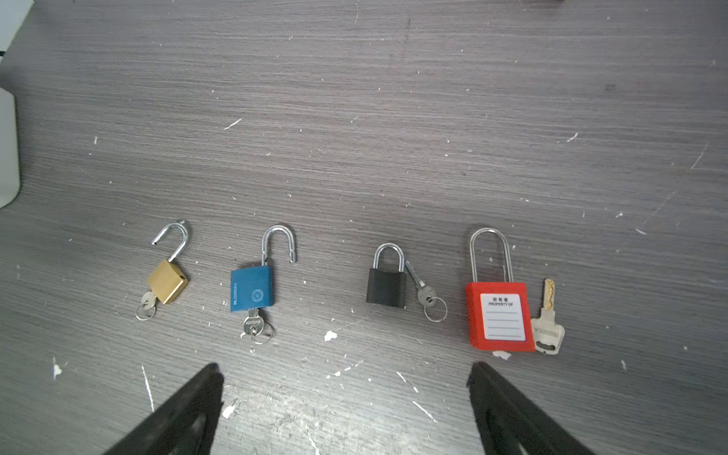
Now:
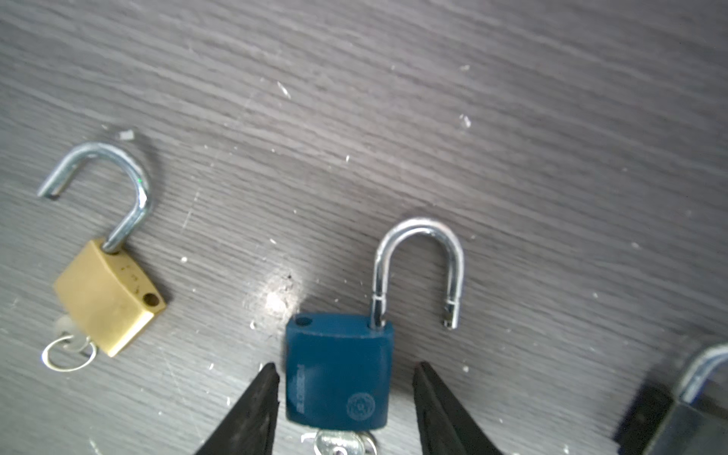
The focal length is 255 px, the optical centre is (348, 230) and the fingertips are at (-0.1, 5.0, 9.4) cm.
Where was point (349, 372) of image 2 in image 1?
[253, 281]
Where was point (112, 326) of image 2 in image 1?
[167, 289]
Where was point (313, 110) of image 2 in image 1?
[243, 202]
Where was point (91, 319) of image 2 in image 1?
[160, 288]
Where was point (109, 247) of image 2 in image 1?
[169, 260]
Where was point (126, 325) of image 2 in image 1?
[173, 287]
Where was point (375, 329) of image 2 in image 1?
[263, 265]
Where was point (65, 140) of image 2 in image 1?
[160, 228]
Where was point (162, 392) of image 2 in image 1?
[180, 327]
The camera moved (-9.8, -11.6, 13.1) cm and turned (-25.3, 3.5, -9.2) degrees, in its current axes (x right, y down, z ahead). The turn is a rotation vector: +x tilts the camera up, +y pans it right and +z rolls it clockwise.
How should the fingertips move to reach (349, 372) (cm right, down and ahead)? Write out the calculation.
In image 1: (253, 281)
Lens distortion: small
With the camera's turn undone = (253, 281) rotated by (25.3, -3.5, 9.2) degrees = (234, 148)
Parallax in y = 148 − 372 = -224 px
Pixels from centre = 148 − 230 = -82 px
Depth = (focal length × move down − pixels from centre × move ahead) ÷ parallax = (255 × (-11.6) − (-82) × 13.1) ÷ (-224) = (-2958 − (-1074.2)) ÷ (-224) = -1883.8 ÷ (-224) = 8.4 cm
Right of the camera ≈ 0.0 cm
Down from the camera ≈ 4.4 cm
From the fingertips = (right, down, depth) − fingertips = (0.0, 4.4, 8.4) − (-0.1, 5.0, 9.4) = (0.1, -0.6, -1.0) cm
Would closing now pinch that exact spot? maybe
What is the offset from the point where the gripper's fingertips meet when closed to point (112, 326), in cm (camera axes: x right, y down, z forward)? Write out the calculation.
In image 1: (167, 289)
Lens distortion: small
With the camera's turn undone = (167, 289) rotated by (25.3, -3.5, 9.2) degrees = (140, 141)
Parallax in y = 141 − 326 = -185 px
Pixels from centre = 141 − 230 = -89 px
Depth = (focal length × move down − pixels from centre × move ahead) ÷ parallax = (255 × (-11.6) − (-89) × 13.1) ÷ (-185) = (-2958 − (-1165.9)) ÷ (-185) = -1792.1 ÷ (-185) = 9.7 cm
Right of the camera ≈ -9.0 cm
Down from the camera ≈ 3.4 cm
From the fingertips = (right, down, depth) − fingertips = (-9.0, 3.4, 9.7) − (-0.1, 5.0, 9.4) = (-8.9, -1.6, 0.3) cm
Would closing now pinch that exact spot? no
